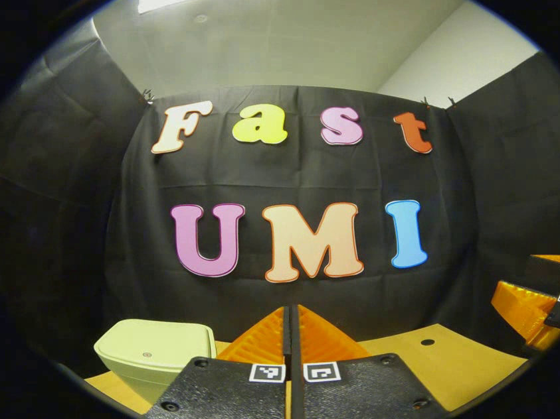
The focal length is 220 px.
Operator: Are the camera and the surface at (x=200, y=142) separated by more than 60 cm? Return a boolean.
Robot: true
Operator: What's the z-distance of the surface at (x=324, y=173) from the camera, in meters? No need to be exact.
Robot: The surface at (x=324, y=173) sits about 0.76 m away.
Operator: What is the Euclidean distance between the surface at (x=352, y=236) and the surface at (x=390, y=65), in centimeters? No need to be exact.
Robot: The distance is about 186 cm.
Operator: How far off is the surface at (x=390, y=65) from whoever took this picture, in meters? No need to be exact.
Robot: I'd say 1.30 m.
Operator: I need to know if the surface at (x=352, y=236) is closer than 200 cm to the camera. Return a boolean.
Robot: true
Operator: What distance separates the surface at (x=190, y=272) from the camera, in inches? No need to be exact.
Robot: Maybe 28 in.
